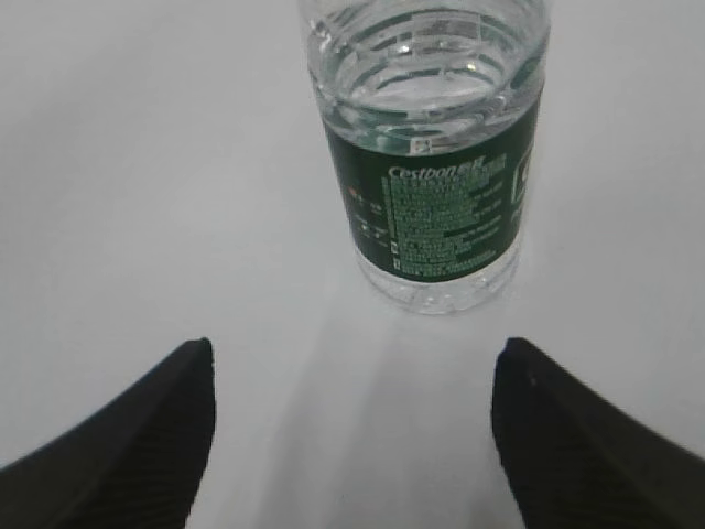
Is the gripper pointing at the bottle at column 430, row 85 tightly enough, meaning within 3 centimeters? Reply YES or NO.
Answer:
NO
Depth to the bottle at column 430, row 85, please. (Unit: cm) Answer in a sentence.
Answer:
As far as I can tell, the bottle at column 430, row 85 is 12.4 centimeters from the camera.
